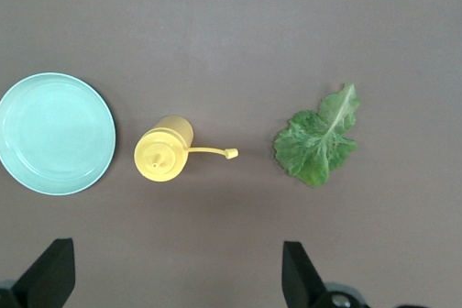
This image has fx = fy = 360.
Q: Relative to the TCP, is the yellow squeeze bottle @ column 161, row 150 off to the right?
A: no
Q: How far does the hand have to reach forward to get level with the lettuce leaf @ column 312, row 147? (Unit: millimetres) Digits only.
A: 397
Q: I need to center on the lettuce leaf @ column 312, row 147. Shift left or right?
A: right
Q: So how far away from us is the yellow squeeze bottle @ column 161, row 150 in this picture? (Unit: millimetres) Digits only.
A: 410
